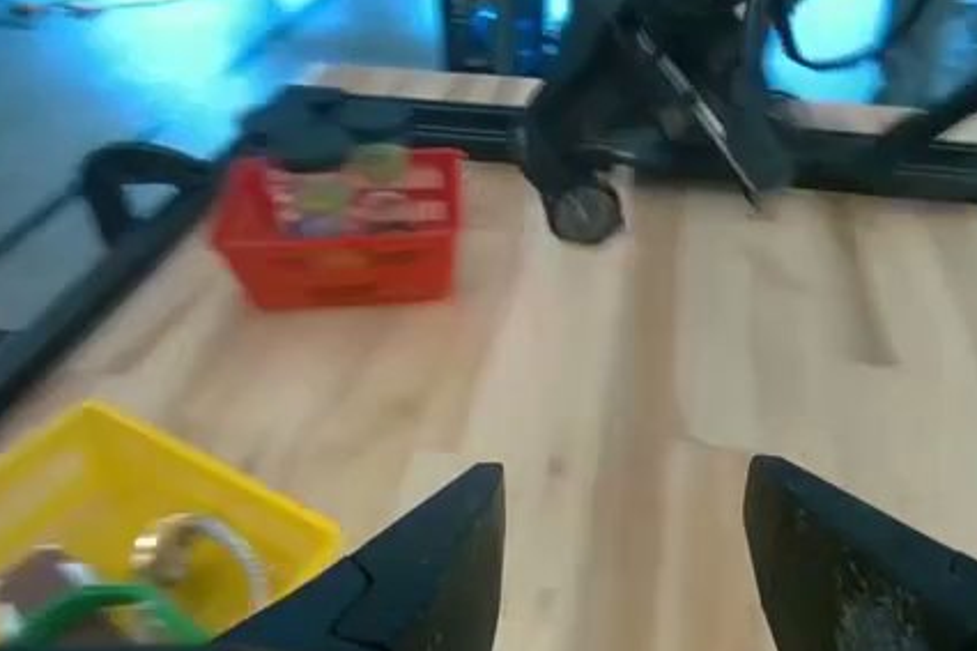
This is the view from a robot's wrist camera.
Which of the image's two halves, right or left, should you print if you want the part of the yellow basket located at x=97, y=475 out of the print?
right
Which vertical edge of the frame is not the closest one to the yellow basket located at x=97, y=475, left or right?
right
